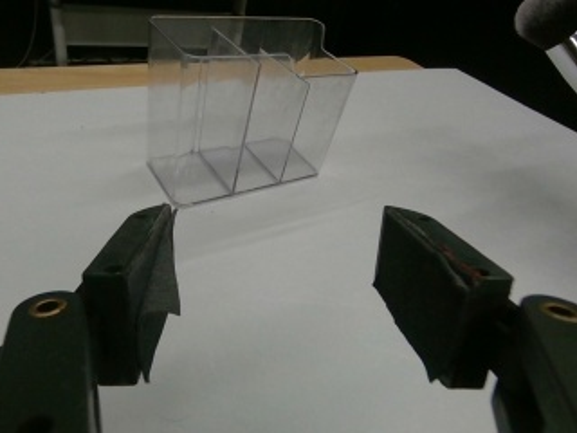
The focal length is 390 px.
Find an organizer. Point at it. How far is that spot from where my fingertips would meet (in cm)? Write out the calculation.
Where the fingertips would meet: pixel (273, 239), depth ≈ 11.2 cm
Organizer: pixel (249, 85), depth ≈ 21.9 cm
Ahead = object depth − fingertip depth = 21.9 − 11.2 = 10.7 cm
Right of the fingertips ≈ -0.3 cm
Down from the fingertips ≈ -8.0 cm
Total distance = √(ahead² + right² + down²) = √(10.7² + (-0.3)² + (-8.0)²) = 13.4 cm
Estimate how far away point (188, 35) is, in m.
0.238
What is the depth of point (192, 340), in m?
0.188
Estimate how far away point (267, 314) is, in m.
0.208
